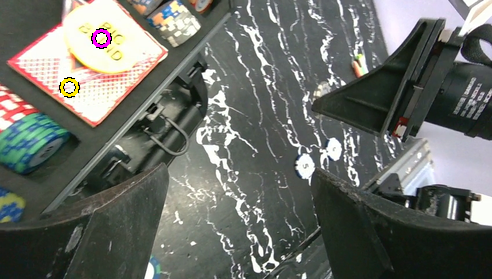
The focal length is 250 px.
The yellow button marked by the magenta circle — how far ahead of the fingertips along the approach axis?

About 9.1 centimetres.

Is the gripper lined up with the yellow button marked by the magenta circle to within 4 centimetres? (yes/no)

No.

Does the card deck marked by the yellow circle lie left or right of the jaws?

Left.

